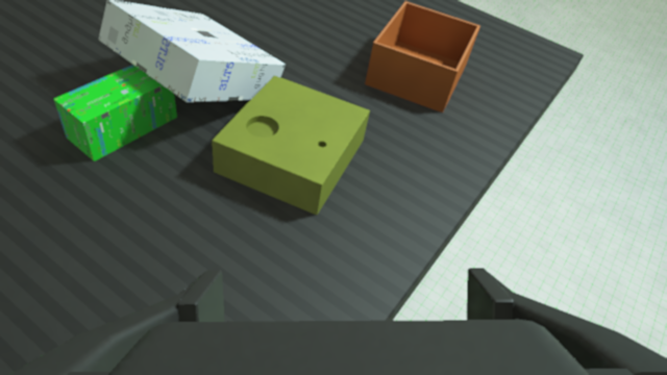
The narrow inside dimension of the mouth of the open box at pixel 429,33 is 98 mm.
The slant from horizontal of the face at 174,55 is 64 deg.
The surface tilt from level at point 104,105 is 1 deg.
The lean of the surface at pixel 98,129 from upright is 0 deg.
